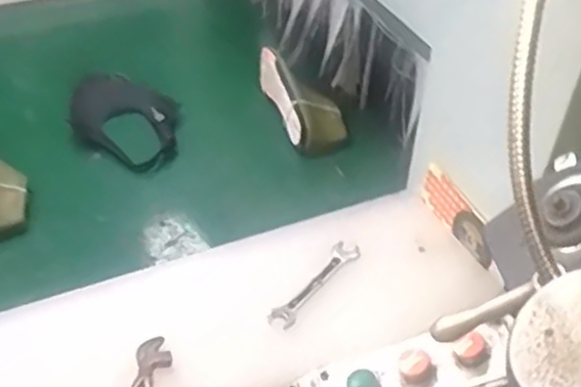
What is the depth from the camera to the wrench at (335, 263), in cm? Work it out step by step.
Edges: (355, 244), (274, 326)
Actual size across the line of sight ≈ 15.0 cm
Size in the image = √((355 − 274)² + (326 − 244)²) = 115 px
Focal length ≈ 730 px
Distance = focal length × actual size ÷ size in the image = 730 × 15.0 ÷ 115 = 95.2 cm
